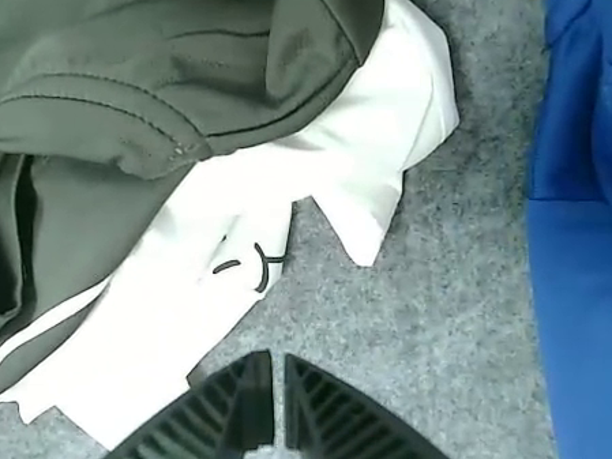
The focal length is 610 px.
The white shirt located at 255,251 nearer to the lens than the olive shirt located at 79,100?

No.

Identify whichever of the spot at 97,111 and the spot at 491,115 lies farther from the camera.

spot at 491,115

How far off is the spot at 173,249 from whoever took this picture (centimetres)?

19.5

Is it the spot at 251,443 or the spot at 11,196 that's farther from the camera?

spot at 11,196

What's the z-distance of the spot at 213,233 from the camera (centimetres)?

19.7

Estimate depth: the spot at 556,121. [centimetres]

18.6

What's the spatial distance between the olive shirt located at 79,100 and the spot at 97,111 (centimetres)?

0.7

